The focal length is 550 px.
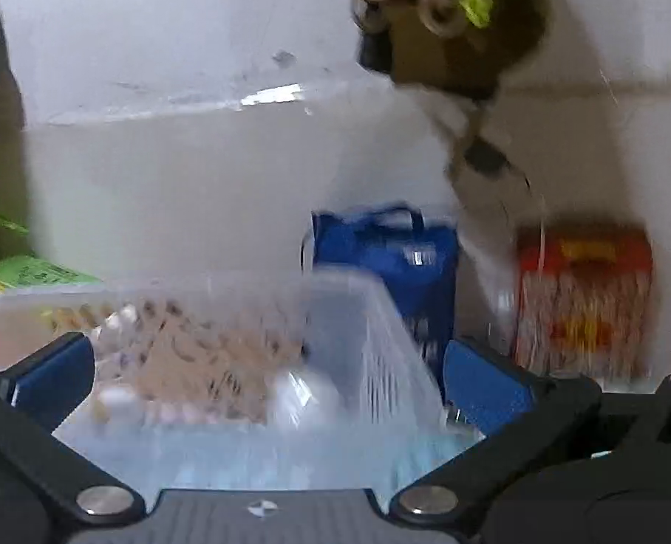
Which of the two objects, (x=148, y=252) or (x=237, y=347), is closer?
(x=237, y=347)

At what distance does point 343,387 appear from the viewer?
0.377 meters

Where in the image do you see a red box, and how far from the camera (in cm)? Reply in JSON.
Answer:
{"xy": [580, 299], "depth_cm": 93.3}

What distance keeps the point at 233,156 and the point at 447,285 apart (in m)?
0.458

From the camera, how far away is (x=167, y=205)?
3.474 feet

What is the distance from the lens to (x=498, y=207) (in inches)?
37.57

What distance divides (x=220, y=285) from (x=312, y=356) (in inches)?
3.22

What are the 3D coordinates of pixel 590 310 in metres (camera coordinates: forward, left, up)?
(0.938, -0.468, -0.079)

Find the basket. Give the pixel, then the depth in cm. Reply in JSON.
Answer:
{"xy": [351, 306], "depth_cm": 36.5}

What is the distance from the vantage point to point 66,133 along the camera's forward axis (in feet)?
3.438

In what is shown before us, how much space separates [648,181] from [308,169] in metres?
0.639

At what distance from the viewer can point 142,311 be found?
1.221 feet

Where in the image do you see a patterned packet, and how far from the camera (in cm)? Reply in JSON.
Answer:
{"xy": [196, 358], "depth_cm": 38.4}

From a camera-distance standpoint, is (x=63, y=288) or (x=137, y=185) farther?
(x=137, y=185)

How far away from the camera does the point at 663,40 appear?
80.1 centimetres

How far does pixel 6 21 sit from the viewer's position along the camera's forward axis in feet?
3.240

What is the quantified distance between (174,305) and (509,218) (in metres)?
0.735

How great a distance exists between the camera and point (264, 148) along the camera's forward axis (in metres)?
0.992

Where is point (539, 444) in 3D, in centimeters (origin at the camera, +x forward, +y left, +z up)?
(7.4, -3.0, -2.5)

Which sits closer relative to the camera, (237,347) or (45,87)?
(237,347)
